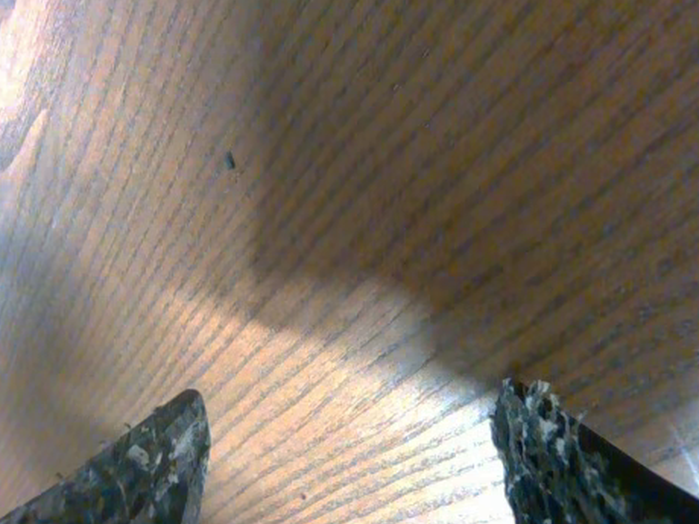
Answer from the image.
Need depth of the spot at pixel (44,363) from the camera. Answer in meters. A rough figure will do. 0.17 meters
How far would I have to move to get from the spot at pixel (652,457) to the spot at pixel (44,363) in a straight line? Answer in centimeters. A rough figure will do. 18 centimeters
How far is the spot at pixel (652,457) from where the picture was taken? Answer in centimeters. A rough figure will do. 8 centimeters
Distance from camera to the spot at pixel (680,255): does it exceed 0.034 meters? yes
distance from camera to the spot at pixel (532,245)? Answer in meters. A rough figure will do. 0.08 meters
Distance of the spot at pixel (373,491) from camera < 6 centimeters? no
